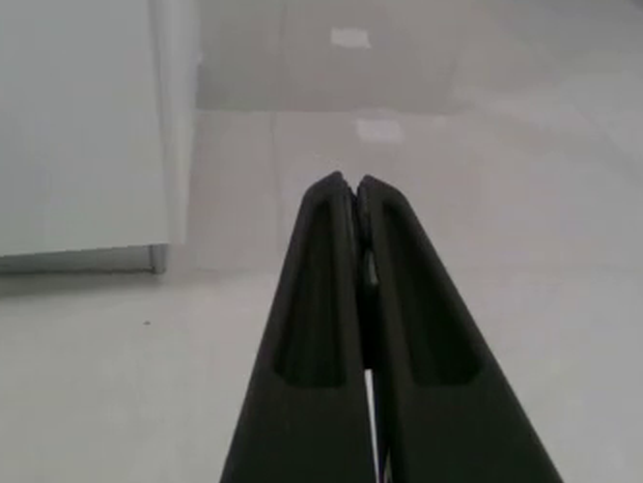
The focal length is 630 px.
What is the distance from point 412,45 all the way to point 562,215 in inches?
20.24

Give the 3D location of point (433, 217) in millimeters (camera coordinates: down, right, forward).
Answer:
(-45, 209, 1170)

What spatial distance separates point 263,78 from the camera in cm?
139.9

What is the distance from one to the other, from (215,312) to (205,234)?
17.0 cm

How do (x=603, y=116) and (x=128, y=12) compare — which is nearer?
(x=128, y=12)

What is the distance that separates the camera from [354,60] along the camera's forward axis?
1.407 m

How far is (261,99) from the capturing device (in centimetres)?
143.5

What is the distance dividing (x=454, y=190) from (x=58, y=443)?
2.728ft

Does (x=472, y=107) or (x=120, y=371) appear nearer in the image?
(x=120, y=371)

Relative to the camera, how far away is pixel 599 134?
4.695 feet

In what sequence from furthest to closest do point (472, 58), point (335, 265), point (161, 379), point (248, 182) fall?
point (472, 58), point (248, 182), point (161, 379), point (335, 265)

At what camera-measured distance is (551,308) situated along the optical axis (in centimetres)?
104.4

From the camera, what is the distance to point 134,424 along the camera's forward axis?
2.692ft

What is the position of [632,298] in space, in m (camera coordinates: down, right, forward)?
(0.098, 0.533, 1.074)

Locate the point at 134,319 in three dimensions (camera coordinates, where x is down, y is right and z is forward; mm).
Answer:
(118, -284, 936)

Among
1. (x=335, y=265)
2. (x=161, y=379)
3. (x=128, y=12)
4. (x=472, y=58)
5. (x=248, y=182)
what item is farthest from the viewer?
(x=472, y=58)

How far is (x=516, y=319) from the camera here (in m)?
1.021

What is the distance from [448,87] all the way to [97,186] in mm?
964

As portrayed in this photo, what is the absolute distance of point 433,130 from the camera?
137.6 cm

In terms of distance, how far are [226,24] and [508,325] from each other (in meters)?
0.832

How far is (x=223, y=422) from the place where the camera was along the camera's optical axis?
83.2 centimetres

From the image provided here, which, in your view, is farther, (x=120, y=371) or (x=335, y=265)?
(x=120, y=371)

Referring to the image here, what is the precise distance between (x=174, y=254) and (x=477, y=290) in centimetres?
51.3
